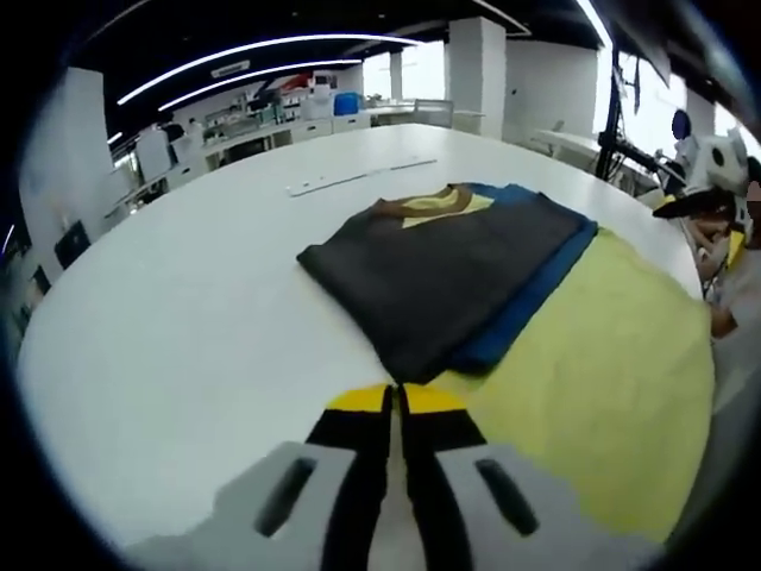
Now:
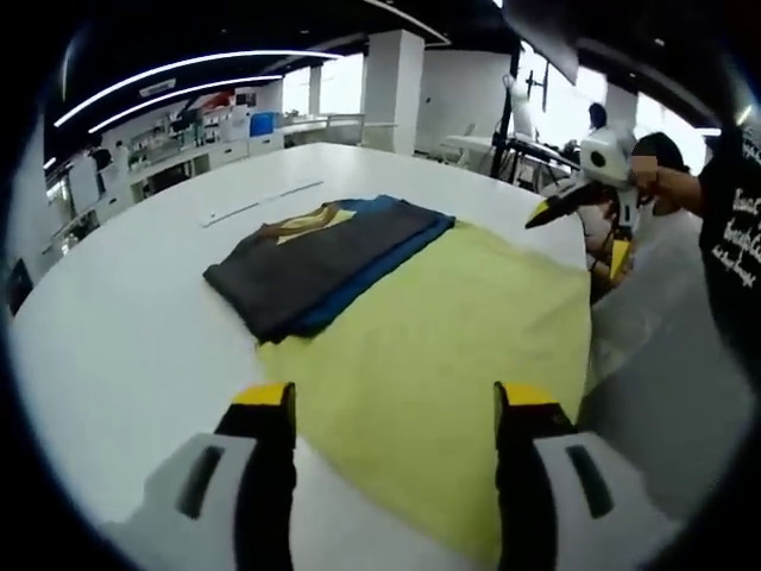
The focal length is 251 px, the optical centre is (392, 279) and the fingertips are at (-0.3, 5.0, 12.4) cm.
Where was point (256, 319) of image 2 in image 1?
[400, 328]
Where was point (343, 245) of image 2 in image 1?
[493, 240]
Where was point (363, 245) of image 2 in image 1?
[516, 244]
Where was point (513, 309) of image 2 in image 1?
[664, 343]
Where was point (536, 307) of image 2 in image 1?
[682, 342]
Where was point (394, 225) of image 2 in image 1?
[542, 223]
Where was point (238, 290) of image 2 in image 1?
[352, 283]
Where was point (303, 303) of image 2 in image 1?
[474, 317]
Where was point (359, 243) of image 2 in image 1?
[511, 240]
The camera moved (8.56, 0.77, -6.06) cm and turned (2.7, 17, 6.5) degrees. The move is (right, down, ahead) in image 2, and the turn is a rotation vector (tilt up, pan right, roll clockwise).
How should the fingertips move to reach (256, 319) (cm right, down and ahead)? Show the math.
In image 1: (400, 328)
Lens distortion: too large to triangulate
Depth by eye ≈ 20.0 cm
Right of the camera ≈ -12.2 cm
Down from the camera ≈ 3.6 cm
From the fingertips = (right, down, depth) − fingertips = (-12.2, 3.6, 20.0) − (-0.3, 5.0, 12.4) = (-11.9, -1.4, 7.6) cm
Between the fingers? no
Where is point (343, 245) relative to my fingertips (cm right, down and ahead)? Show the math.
In image 1: (493, 240)
Lens distortion: too large to triangulate
Depth by eye ≈ 30.6 cm
Right of the camera = (x − centre x) × depth ÷ focal length = (343 − 392) × 30.6 ÷ 251 = -6.0 cm
Down from the camera = (y − centre y) × depth ÷ focal length = (245 − 279) × 30.6 ÷ 251 = -4.1 cm
From the fingertips = (right, down, depth) − fingertips = (-6.0, -4.1, 30.6) − (-0.3, 5.0, 12.4) = (-5.7, -9.1, 18.2) cm
Between the fingers? no
